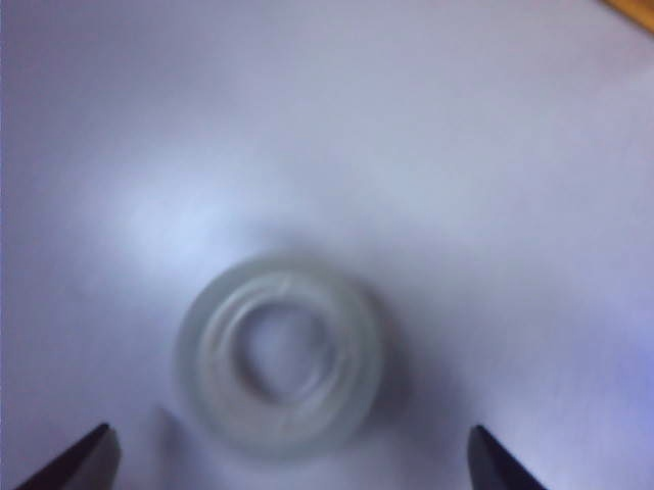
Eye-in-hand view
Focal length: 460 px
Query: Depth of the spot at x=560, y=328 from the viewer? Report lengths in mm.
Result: 123 mm
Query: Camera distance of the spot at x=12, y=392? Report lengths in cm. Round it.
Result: 12 cm
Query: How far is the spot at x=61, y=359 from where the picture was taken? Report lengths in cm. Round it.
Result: 12 cm
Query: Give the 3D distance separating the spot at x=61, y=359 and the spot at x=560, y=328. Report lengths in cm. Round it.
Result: 13 cm
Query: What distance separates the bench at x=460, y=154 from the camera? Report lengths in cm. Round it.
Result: 13 cm
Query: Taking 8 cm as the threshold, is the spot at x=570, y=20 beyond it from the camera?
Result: yes
